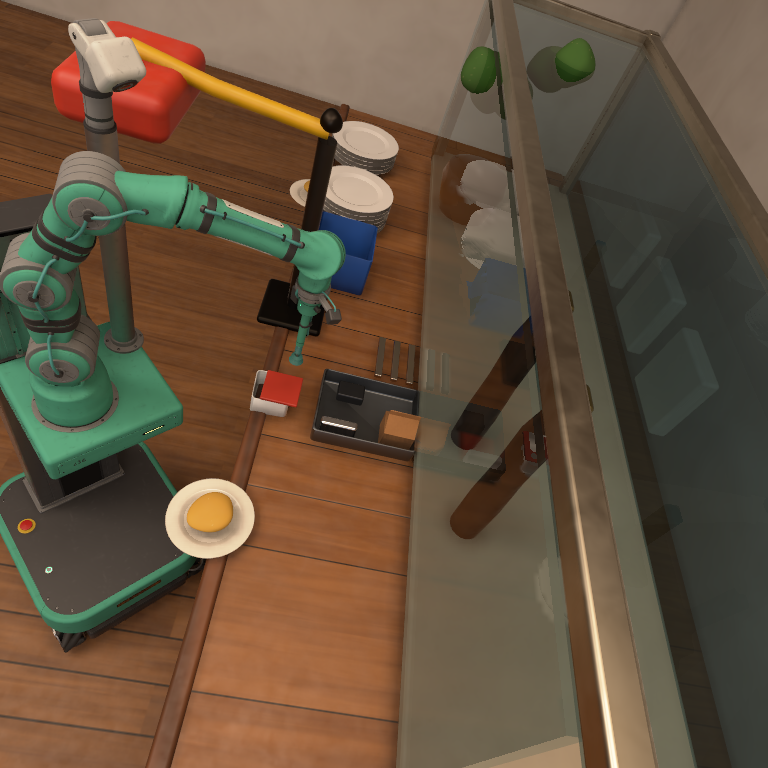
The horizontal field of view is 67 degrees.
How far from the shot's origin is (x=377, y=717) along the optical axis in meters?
1.07

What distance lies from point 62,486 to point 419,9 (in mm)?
3832

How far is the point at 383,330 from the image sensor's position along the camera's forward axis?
171.5 cm

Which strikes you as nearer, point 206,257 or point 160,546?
point 160,546

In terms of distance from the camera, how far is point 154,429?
1.34 meters

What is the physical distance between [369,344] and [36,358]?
845 mm

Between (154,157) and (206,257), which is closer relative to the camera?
(206,257)

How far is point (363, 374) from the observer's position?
5.206ft

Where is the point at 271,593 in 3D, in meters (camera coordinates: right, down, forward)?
(-0.227, 0.422, 1.161)

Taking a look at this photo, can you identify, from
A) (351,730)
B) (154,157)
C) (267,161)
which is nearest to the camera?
(351,730)

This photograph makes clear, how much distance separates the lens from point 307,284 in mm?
1102

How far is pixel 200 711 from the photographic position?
3.300ft

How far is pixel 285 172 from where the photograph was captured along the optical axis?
3.76m

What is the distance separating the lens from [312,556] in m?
1.23

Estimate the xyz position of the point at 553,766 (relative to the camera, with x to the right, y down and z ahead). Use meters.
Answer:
(0.308, 0.695, 1.046)

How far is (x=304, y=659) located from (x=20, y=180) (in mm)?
3099

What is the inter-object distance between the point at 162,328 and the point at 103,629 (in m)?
1.38

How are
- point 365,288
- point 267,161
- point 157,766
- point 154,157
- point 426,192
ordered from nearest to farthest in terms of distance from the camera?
point 157,766, point 365,288, point 426,192, point 154,157, point 267,161

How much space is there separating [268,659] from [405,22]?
425.8 cm

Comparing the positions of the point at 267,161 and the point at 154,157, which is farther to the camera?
the point at 267,161

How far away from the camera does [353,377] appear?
4.964ft

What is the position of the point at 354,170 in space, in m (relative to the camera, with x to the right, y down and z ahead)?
(-0.103, -0.742, 2.001)

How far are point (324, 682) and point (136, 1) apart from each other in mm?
4721
